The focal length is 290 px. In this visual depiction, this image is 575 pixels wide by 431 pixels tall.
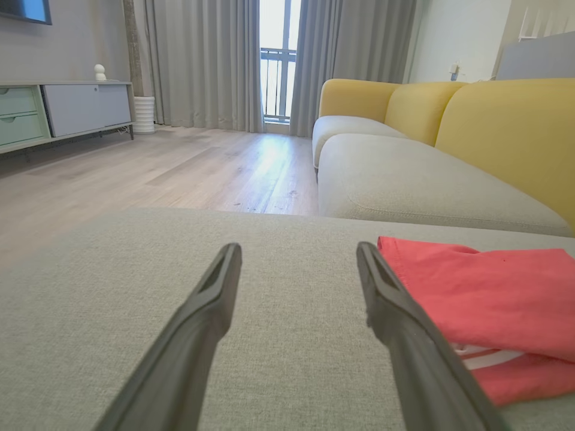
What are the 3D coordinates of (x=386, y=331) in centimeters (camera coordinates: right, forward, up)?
(2.7, 7.8, -3.2)

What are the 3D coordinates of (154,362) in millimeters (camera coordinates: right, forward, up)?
(-28, 60, -31)

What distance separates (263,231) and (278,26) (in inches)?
148.29

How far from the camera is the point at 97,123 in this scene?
229.7 cm

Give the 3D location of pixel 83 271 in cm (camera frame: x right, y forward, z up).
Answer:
(-21.5, 30.7, -5.9)

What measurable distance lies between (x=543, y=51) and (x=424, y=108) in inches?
23.68

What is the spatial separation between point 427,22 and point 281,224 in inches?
127.97

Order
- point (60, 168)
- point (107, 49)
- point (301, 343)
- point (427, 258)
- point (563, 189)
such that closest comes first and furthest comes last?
point (301, 343), point (427, 258), point (563, 189), point (60, 168), point (107, 49)

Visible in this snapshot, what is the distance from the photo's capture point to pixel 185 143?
2.808 m

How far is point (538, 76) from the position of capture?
1.265 meters

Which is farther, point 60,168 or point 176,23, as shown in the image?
point 176,23

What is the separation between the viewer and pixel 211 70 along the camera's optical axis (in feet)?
11.685

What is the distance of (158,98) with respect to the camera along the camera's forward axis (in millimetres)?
3694

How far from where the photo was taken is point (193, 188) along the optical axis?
1.678 m

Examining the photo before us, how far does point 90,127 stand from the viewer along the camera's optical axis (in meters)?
2.222

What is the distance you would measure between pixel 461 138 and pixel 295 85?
261.3cm

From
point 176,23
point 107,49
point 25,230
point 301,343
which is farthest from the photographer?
point 176,23

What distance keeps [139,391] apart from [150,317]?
0.216 m

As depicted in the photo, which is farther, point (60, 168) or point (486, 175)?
point (60, 168)

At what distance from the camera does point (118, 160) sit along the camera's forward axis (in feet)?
6.942

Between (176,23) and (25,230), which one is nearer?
(25,230)

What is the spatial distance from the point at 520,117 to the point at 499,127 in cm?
10.8

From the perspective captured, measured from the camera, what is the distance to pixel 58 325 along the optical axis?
235 mm
